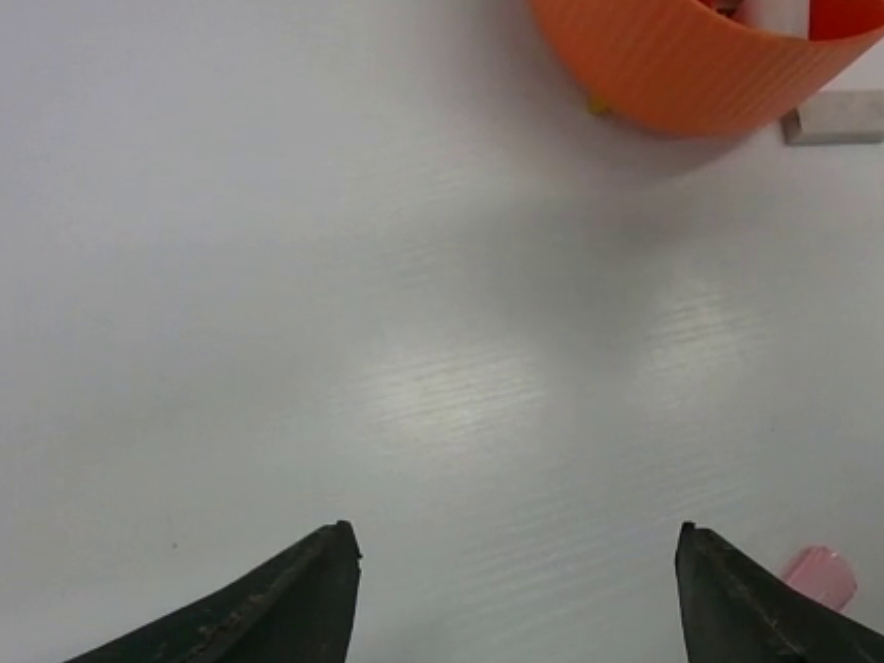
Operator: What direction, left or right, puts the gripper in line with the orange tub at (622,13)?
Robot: Right.
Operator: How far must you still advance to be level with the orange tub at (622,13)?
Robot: Roughly 20.4 centimetres.
